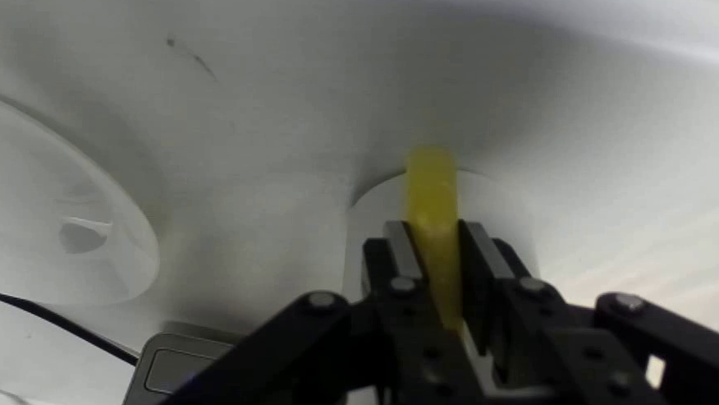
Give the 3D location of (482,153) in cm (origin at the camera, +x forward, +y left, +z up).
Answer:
(22.2, -4.7, 1.9)

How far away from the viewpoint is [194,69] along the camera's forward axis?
203mm

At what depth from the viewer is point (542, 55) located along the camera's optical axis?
0.185 meters

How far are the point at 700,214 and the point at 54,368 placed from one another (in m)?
0.508

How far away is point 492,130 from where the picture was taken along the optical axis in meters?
0.212

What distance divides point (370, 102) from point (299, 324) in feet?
0.374

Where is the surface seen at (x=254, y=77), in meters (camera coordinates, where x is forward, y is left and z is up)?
(0.204, 0.039, 0.046)

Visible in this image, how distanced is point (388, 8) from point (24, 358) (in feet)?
1.578

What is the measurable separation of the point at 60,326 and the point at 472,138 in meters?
0.341

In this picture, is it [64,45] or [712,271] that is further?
[712,271]

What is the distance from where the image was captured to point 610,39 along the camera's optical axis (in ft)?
0.589

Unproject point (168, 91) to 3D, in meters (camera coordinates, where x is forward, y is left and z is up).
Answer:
(0.212, 0.074, 0.043)

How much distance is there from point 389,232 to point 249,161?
9.7cm

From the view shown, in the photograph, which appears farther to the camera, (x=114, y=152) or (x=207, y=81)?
(x=114, y=152)

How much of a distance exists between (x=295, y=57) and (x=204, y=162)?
0.074m

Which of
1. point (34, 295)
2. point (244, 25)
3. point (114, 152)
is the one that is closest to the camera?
point (244, 25)

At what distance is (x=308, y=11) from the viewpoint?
0.180 metres

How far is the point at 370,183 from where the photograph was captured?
24.3cm

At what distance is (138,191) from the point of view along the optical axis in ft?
0.872

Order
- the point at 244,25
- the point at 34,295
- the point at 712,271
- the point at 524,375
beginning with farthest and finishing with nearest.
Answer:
the point at 34,295 > the point at 712,271 > the point at 244,25 > the point at 524,375

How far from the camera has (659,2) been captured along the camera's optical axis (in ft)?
0.612

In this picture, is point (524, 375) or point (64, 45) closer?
point (524, 375)

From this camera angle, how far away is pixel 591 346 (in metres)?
0.102
